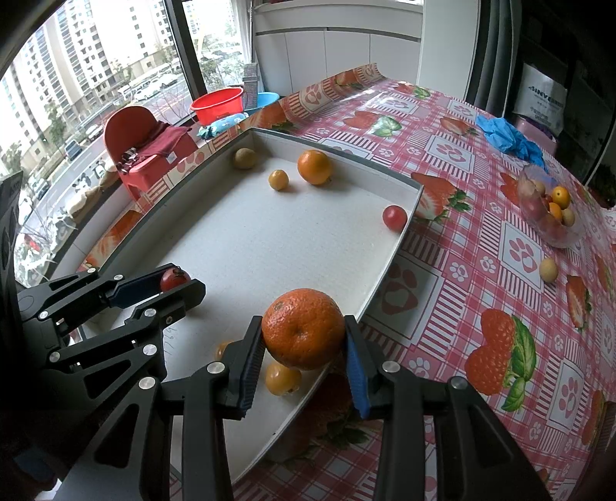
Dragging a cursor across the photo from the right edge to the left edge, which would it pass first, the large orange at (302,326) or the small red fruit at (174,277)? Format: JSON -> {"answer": "the large orange"}
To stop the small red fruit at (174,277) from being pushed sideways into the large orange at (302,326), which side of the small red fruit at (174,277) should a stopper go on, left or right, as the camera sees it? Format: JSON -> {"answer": "right"}
